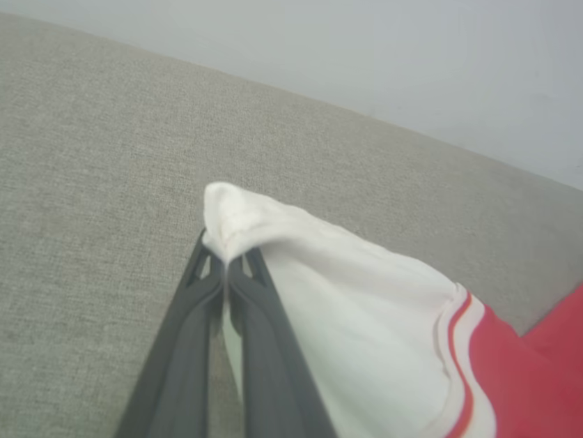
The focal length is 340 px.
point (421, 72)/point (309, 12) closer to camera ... point (309, 12)
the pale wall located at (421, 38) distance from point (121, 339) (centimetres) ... 58.5
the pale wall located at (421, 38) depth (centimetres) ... 54.4
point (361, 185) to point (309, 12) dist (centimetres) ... 33.6
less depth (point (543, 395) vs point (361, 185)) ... point (543, 395)
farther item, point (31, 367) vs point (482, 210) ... point (482, 210)
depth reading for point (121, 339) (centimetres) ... 14.2
